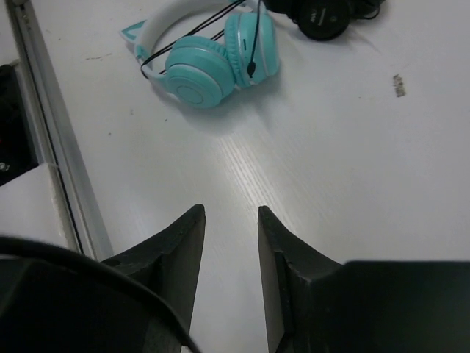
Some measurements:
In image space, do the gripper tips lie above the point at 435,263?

yes

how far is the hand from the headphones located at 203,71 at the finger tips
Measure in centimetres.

20.5 cm

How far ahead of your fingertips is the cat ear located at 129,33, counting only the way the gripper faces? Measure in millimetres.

332 mm

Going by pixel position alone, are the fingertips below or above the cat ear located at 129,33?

below

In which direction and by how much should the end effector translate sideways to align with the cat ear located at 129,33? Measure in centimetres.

15.5 cm to the left

